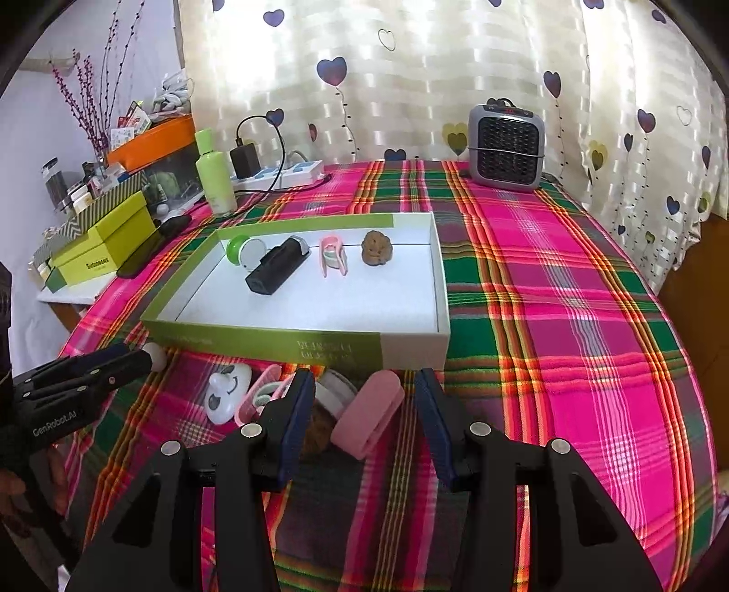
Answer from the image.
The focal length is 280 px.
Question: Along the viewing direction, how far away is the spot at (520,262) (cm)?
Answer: 23.3 centimeters

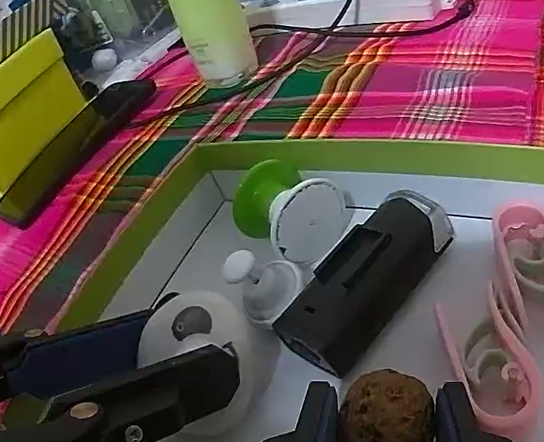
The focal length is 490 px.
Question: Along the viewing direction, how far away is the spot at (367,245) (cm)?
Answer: 15.2 centimeters

